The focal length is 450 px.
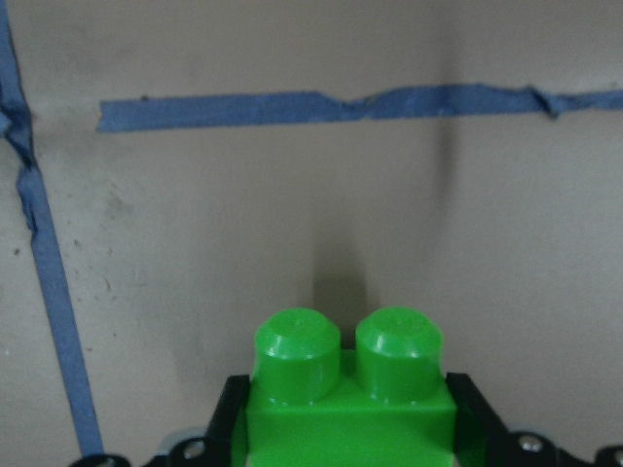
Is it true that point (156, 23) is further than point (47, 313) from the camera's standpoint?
No

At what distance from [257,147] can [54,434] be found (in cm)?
15.1

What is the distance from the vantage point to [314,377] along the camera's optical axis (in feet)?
0.435

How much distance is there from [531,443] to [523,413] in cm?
9.1

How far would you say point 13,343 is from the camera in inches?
6.95

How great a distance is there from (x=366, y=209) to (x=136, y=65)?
3.54 inches

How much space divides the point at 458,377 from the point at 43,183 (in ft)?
0.515

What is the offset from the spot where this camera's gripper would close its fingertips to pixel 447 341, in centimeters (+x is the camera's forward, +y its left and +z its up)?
(1.7, -4.0, 1.6)

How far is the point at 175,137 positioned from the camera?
5.99 inches

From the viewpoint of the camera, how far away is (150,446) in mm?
191

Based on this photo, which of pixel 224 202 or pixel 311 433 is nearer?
pixel 311 433

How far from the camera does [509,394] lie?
0.184 metres

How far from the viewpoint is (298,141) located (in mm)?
153

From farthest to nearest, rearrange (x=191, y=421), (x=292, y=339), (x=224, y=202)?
(x=191, y=421), (x=224, y=202), (x=292, y=339)

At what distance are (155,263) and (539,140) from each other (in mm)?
143

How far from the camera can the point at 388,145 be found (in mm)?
153

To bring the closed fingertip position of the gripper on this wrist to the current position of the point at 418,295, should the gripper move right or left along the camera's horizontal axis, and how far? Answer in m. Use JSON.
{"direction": "right", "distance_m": 0.027}

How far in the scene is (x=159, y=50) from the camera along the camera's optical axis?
14.4 centimetres

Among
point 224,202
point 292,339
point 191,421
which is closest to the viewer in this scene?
point 292,339

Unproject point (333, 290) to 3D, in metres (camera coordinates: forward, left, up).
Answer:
(0.169, -0.006, -0.023)

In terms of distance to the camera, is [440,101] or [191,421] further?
[191,421]

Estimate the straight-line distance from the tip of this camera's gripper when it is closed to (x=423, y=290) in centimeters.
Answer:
4.9

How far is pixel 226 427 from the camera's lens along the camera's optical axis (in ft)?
0.392

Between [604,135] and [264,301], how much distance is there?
0.437 ft

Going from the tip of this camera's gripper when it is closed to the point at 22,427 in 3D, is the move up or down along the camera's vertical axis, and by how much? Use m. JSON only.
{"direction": "down", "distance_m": 0.023}

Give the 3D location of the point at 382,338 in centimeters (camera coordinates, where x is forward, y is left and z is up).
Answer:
(13.4, -1.9, -3.2)

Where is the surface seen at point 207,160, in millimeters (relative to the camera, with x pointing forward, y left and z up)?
(155, 38, 24)
